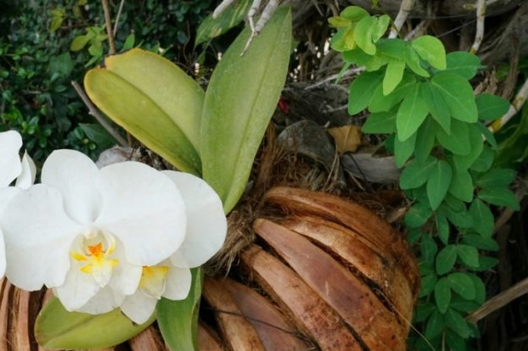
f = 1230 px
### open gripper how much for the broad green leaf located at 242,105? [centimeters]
3.9cm.

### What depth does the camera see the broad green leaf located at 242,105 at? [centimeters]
70.0cm.

